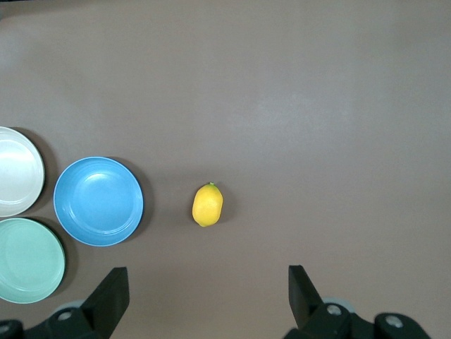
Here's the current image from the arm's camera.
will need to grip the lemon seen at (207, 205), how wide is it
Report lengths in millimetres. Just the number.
56
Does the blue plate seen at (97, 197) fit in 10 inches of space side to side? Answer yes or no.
Yes.
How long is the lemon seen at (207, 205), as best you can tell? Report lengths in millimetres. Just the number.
93
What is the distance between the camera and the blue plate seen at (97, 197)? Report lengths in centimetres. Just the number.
60.7
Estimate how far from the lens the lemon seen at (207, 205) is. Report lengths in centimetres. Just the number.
54.8
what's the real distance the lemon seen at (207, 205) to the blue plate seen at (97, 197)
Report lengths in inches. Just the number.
10.1
